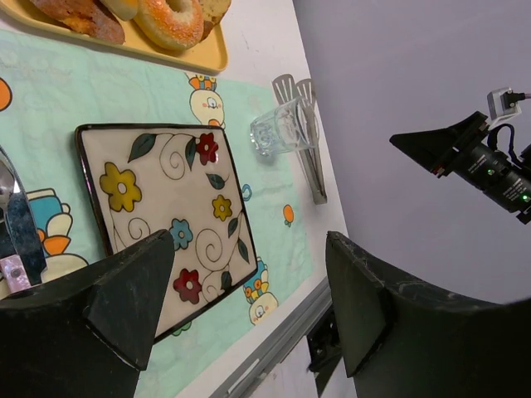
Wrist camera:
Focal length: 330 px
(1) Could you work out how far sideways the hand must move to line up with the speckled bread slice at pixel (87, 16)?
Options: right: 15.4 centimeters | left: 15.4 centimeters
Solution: left: 15.4 centimeters
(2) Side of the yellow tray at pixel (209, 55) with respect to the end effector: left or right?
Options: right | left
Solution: left
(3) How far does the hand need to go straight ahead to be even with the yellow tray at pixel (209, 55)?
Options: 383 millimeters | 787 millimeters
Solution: 383 millimeters
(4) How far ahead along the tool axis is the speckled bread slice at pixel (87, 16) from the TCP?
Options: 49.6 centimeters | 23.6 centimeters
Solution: 23.6 centimeters
